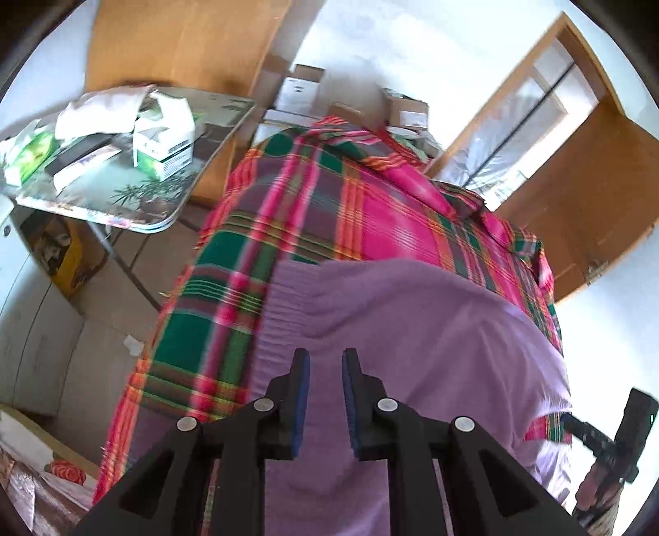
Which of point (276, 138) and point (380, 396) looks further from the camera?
point (276, 138)

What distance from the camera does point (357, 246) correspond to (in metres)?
0.24

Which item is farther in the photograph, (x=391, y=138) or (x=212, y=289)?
(x=391, y=138)

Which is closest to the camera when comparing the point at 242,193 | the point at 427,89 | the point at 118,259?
the point at 242,193

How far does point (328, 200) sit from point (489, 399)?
0.885 feet

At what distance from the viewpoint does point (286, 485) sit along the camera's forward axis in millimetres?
115

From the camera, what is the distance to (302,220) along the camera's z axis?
22.6 cm

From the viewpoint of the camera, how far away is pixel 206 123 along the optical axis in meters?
0.45

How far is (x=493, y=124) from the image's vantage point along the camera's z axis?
1.13 metres

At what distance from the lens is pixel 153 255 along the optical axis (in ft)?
2.51

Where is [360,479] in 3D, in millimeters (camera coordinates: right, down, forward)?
(21, 119, 126)

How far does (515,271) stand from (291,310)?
1.726 ft

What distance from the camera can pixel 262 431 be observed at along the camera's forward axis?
6.7cm

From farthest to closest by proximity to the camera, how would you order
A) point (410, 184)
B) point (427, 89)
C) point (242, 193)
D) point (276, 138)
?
point (427, 89), point (410, 184), point (276, 138), point (242, 193)

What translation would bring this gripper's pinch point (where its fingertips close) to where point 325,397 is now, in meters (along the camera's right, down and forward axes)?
(0.000, 0.033, 0.019)

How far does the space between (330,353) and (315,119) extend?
3.699ft

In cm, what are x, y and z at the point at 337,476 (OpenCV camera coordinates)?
(0.7, 11.5, 12.5)

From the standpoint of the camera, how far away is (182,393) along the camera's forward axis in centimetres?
12.1

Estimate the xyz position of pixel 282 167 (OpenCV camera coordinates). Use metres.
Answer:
(-0.049, -0.134, 0.252)

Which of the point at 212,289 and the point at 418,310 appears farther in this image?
the point at 418,310

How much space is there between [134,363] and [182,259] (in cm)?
41.9

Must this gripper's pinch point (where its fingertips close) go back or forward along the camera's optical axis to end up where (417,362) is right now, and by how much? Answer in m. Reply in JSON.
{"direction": "forward", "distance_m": 0.058}

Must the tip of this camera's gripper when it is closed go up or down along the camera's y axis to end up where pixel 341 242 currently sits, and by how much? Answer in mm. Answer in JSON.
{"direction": "up", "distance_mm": 79}

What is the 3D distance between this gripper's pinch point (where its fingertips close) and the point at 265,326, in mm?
51

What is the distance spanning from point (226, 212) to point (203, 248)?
1.80 inches

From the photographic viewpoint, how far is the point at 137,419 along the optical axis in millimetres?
103

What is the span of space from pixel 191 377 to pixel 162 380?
19mm
